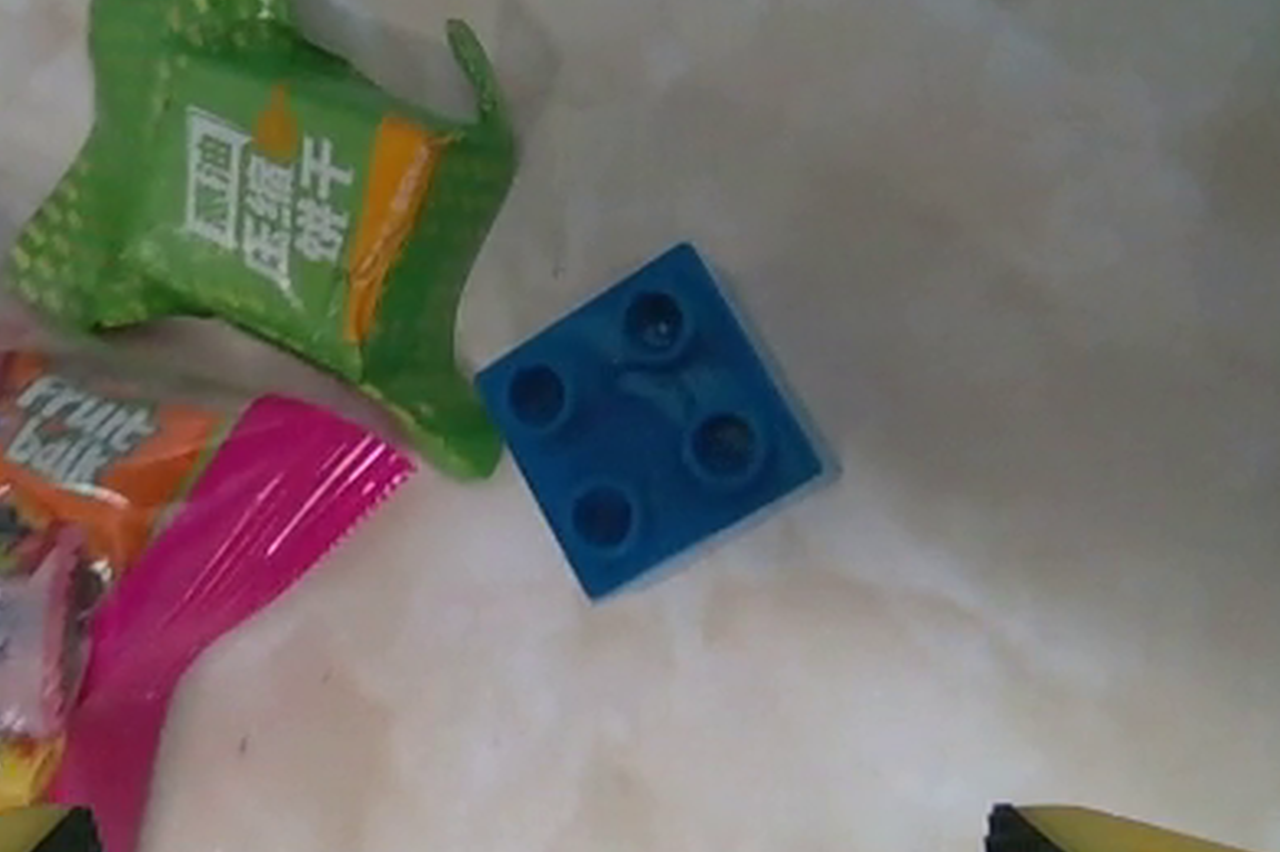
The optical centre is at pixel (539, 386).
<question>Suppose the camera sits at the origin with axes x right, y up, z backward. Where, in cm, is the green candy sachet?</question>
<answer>-3.3, 2.2, -16.7</answer>
